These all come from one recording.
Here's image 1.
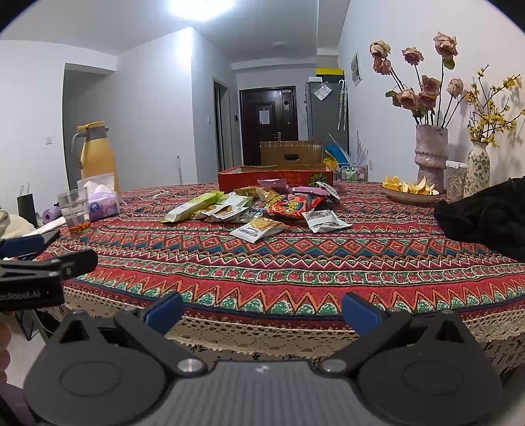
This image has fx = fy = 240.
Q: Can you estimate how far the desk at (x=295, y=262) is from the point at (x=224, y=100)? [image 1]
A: around 4.45 m
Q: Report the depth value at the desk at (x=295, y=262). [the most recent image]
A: around 0.29 m
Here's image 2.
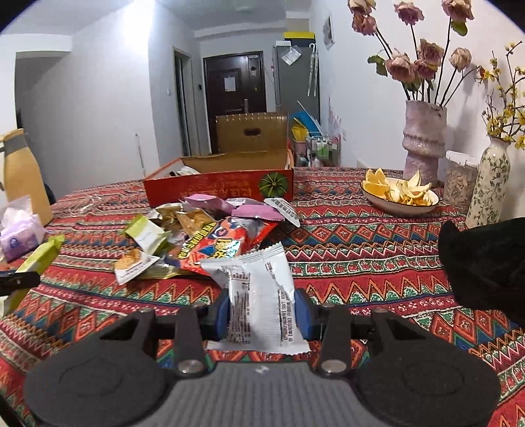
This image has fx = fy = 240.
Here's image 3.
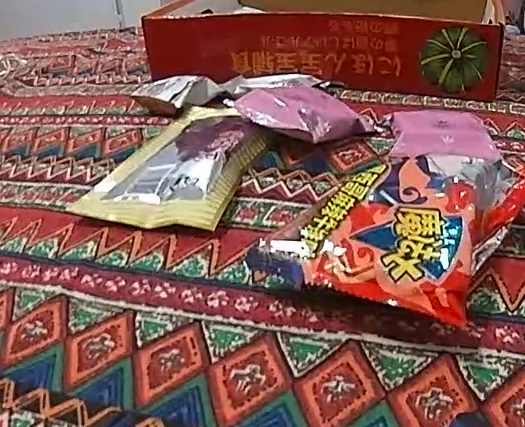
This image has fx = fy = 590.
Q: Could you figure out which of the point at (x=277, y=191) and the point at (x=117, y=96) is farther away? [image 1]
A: the point at (x=117, y=96)
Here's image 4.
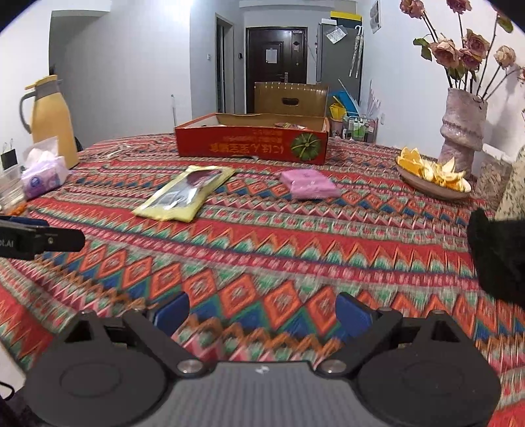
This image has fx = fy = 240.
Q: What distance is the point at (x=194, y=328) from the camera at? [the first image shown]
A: around 0.22 m
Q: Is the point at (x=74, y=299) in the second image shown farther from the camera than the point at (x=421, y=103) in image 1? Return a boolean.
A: false
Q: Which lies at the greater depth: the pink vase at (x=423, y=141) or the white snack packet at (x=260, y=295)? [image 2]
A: the pink vase
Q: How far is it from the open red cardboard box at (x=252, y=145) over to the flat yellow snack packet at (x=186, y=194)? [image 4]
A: around 0.21 m
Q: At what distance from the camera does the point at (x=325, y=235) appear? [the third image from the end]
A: around 0.36 m
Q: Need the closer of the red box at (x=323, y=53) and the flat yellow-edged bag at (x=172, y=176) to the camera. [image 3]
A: the flat yellow-edged bag
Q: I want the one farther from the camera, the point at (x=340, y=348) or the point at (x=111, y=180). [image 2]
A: the point at (x=111, y=180)
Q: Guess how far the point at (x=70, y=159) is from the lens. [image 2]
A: around 2.58 m
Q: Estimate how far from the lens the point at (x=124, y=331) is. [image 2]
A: around 0.07 m
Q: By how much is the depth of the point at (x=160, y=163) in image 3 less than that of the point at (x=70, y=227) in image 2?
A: 0.09 m
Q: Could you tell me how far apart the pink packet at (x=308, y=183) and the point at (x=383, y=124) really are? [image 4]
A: around 1.66 m
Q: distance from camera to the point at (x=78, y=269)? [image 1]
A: around 0.14 m
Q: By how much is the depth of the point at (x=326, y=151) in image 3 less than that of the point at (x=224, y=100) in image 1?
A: 3.50 m
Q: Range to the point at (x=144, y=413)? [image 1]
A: around 0.04 m
